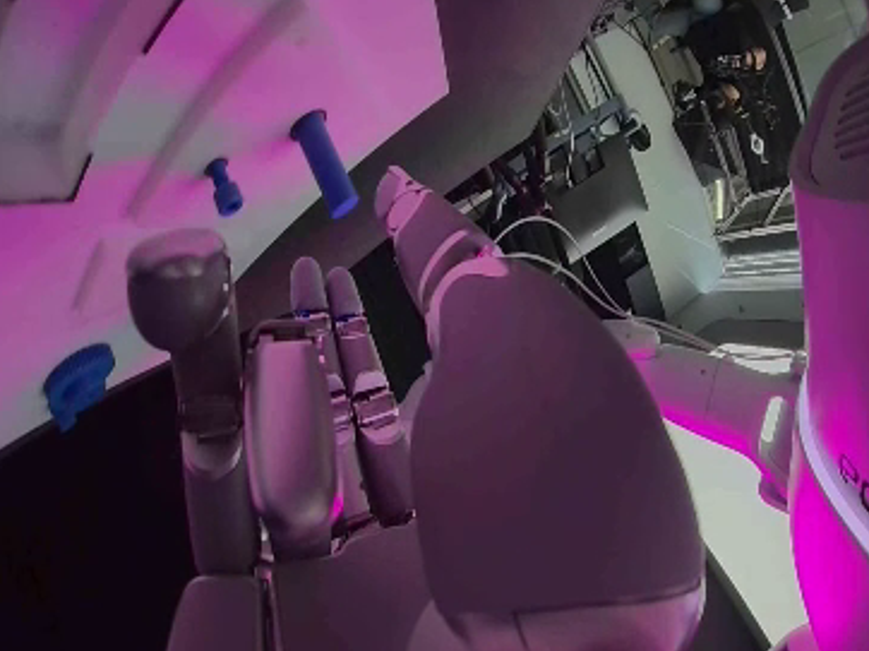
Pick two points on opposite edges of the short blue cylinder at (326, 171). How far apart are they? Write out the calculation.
Real size ~ 4.7 cm
Edge pixels: (305, 116), (344, 214)
Size in the image = sqrt((344 - 305)**2 + (214 - 116)**2) = 105 px
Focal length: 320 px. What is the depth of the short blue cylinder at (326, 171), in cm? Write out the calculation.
Distance = focal length * real size / size in the image = 320 * 4.7 / 105 = 14.3 cm
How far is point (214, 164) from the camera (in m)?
0.120
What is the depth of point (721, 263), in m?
2.419
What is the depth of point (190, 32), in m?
0.066
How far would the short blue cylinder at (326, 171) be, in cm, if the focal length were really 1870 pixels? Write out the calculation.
Distance = focal length * real size / size in the image = 1870 * 4.7 / 105 = 83.7 cm
